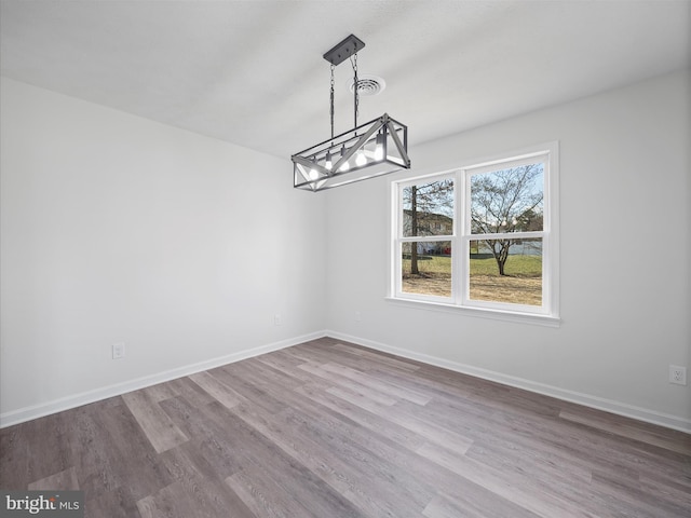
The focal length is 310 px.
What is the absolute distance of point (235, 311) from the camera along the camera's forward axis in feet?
12.1

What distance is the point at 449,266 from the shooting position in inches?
140

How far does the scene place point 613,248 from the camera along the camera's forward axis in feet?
8.12

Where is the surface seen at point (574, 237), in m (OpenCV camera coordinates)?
(1.95, -0.18, 2.65)

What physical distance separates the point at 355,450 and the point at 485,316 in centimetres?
188

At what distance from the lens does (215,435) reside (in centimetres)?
219

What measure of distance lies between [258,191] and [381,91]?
2054mm

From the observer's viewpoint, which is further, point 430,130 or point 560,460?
point 430,130

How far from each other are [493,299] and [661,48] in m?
2.21

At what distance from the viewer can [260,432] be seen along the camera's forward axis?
2229 mm

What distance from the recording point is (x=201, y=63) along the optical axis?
2.14m

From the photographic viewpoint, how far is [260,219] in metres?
3.92

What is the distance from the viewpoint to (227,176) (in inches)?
141

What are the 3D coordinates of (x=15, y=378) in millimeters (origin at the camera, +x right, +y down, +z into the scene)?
(-2491, 901, 2354)

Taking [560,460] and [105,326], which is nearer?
[560,460]

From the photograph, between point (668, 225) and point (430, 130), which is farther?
point (430, 130)

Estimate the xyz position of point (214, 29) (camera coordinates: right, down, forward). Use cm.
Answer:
(-77, -135, 183)

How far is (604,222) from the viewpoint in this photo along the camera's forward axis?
2516 millimetres

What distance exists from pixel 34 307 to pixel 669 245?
4800mm

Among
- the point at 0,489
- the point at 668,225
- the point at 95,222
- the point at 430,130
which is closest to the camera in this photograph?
the point at 0,489

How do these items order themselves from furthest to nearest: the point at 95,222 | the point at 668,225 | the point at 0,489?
the point at 95,222 > the point at 668,225 > the point at 0,489

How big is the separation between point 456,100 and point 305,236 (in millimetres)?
2568

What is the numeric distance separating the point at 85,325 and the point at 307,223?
2681mm
